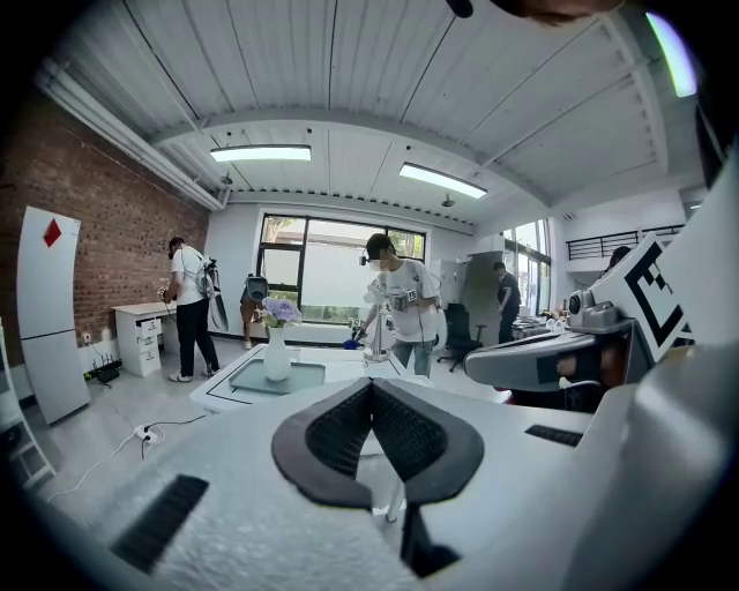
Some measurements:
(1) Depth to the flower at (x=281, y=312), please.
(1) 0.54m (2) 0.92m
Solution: 1
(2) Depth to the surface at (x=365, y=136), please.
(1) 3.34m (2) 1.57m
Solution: 2
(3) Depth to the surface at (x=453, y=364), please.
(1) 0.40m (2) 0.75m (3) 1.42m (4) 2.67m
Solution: 4
